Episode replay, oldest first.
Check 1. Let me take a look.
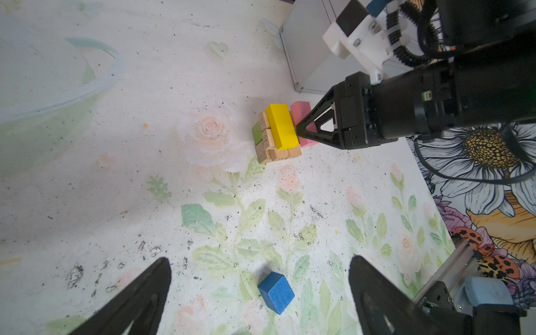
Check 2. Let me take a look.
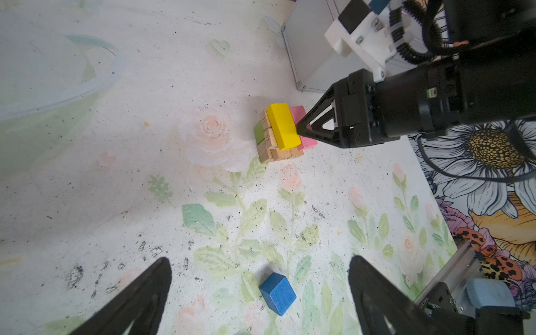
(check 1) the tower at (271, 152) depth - 11.2 inches
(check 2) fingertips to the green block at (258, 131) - 9.2 inches
